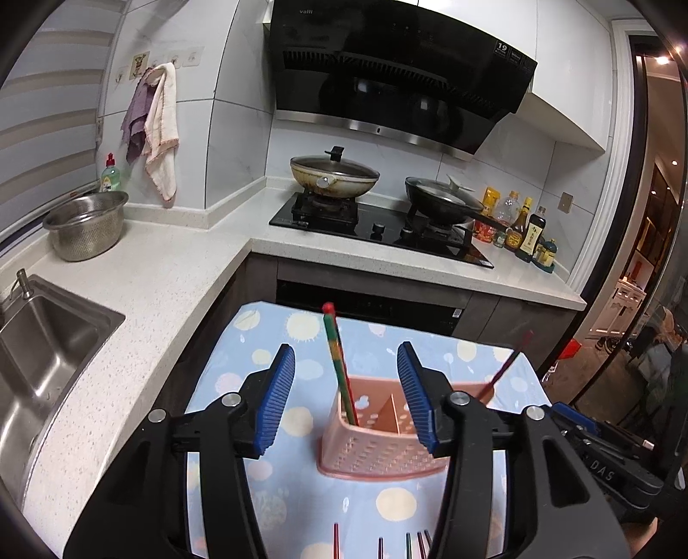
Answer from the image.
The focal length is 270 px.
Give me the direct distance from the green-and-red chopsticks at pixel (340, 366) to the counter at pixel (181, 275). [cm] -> Roughly 40.9 cm in a straight line.
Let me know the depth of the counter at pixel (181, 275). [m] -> About 0.454 m from the camera.
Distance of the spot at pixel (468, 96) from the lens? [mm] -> Around 709 mm.
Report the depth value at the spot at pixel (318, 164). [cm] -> It's 80.3 cm away.
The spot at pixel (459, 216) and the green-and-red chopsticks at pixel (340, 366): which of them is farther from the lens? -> The spot at pixel (459, 216) is further.
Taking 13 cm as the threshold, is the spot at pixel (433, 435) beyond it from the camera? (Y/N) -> N
